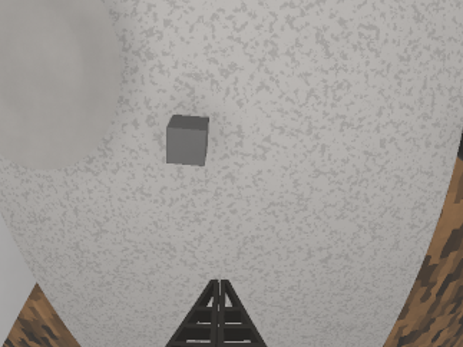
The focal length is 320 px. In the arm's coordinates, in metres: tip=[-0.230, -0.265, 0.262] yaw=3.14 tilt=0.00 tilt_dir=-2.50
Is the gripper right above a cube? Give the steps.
Cube: at (187, 139)
Where the gripper would land: (226, 137)
Error right in the picture ≈ -0.031 m
Error up in the picture ≈ 0.012 m
Picture right, in the arm's axes = (cos(yaw), sin(yaw)) = (cos(3.14), sin(3.14)) = (-1.000, 0.002)
Picture up, in the arm's axes = (-sin(yaw), cos(yaw)) = (-0.002, -1.000)
Move = error right × picture right + error up × picture up = -0.031 × (-1.000, 0.002) + 0.012 × (-0.002, -1.000) = (0.031, -0.012) m
Goal = tip + move = (-0.230, -0.265) + (0.031, -0.012) = (-0.199, -0.277) m
Distance to move = √(0.031² + (-0.012)²) = 0.033 m
Lined up (within 0.02 m)? 0.033 ≥ 0.02, so no
